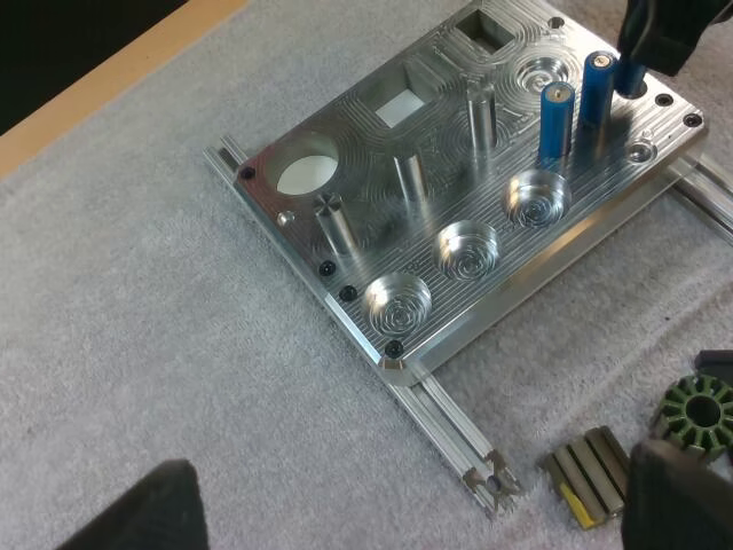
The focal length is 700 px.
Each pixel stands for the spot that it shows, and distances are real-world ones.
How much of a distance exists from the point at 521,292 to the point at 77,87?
1.457ft

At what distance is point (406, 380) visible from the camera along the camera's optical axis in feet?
1.319

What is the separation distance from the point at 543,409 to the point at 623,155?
15.7cm

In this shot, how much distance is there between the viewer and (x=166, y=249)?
1.696 feet

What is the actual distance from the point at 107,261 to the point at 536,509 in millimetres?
349

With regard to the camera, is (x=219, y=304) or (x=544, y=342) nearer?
(x=544, y=342)

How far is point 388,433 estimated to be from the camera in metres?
0.422

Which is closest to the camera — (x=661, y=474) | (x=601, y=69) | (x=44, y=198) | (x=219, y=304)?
(x=661, y=474)

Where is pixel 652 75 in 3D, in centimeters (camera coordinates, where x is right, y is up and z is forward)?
(18.6, 14.6, 48.1)

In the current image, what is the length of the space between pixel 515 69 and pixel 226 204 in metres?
0.229

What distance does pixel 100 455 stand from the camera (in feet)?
1.483

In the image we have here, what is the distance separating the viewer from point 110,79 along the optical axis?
2.012ft

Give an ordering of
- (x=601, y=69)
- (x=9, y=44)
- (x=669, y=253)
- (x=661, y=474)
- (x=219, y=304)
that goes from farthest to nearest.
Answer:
1. (x=9, y=44)
2. (x=219, y=304)
3. (x=669, y=253)
4. (x=601, y=69)
5. (x=661, y=474)

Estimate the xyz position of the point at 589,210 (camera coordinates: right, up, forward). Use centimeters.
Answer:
(12.0, 4.5, 40.3)

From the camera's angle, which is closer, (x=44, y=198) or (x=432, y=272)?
(x=432, y=272)

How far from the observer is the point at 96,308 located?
505 mm

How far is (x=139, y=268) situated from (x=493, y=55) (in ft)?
0.958

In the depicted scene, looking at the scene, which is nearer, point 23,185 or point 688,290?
point 688,290

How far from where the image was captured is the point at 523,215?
41.0 centimetres

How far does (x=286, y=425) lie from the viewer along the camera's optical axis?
43.7cm

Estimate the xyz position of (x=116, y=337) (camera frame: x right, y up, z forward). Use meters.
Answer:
(-0.185, -0.034, 0.491)

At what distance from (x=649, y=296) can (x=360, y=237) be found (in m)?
0.178

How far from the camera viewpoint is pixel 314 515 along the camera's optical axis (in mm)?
408
